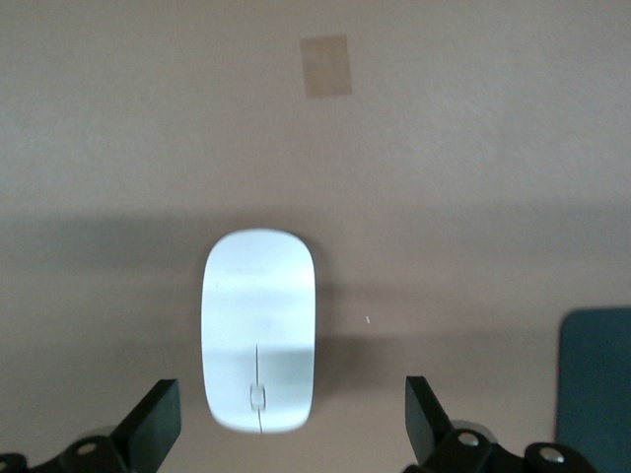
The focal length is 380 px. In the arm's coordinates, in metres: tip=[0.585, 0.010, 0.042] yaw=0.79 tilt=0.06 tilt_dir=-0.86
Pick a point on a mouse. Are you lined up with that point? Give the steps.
Mouse: at (257, 331)
Going straight down, the gripper lands at: (298, 353)
Error right in the image ≈ -0.021 m
Error up in the image ≈ 0.011 m
Image right, in the arm's axes = (cos(yaw), sin(yaw)) = (cos(0.79), sin(0.79)) = (0.704, 0.710)
Image up, in the arm's axes = (-sin(yaw), cos(yaw)) = (-0.710, 0.704)
Move = error right × image right + error up × image up = -0.021 × (0.704, 0.710) + 0.011 × (-0.710, 0.704) = (-0.023, -0.007) m
Goal = tip + move = (0.585, 0.010) + (-0.023, -0.007) = (0.562, 0.003) m
Distance to move = √((-0.023)² + (-0.007)²) = 0.024 m
Lined up (within 0.02 m)? 0.024 ≥ 0.02, so no
